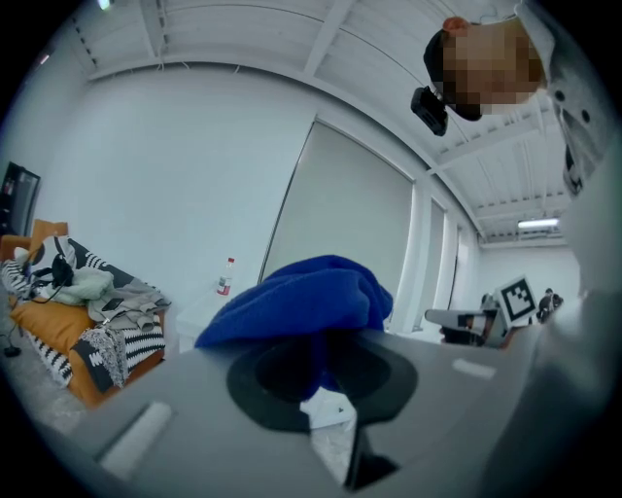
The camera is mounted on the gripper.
Measured from the camera, the cloth at pixel (302, 302) is 7 cm away.
The scene depth at the spot at pixel (256, 237) is 89 cm.
Taking depth into account, the cloth at pixel (302, 302) and the spot at pixel (421, 137) are 230 cm apart.
Of the spot at pixel (421, 137) and the spot at pixel (179, 237), the one in front from the camera's view is the spot at pixel (179, 237).
From the spot at pixel (256, 237) to the spot at pixel (387, 328) it is 172 cm.
